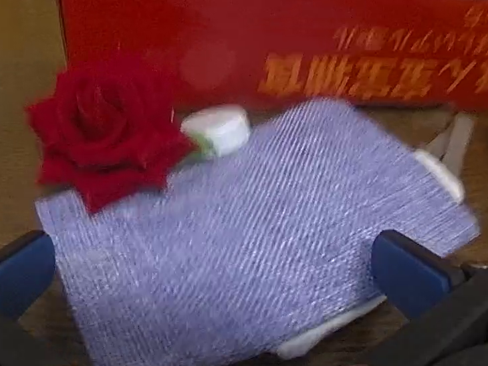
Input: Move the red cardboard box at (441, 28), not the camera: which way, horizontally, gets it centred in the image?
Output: Left.
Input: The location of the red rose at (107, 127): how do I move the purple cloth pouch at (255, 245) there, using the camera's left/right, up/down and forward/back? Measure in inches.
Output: Left 1.9 inches, up 1.5 inches, forward 0.2 inches.
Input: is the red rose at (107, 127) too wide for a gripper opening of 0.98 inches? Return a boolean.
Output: True
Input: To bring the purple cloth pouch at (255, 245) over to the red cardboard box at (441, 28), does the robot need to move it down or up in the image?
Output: Up.
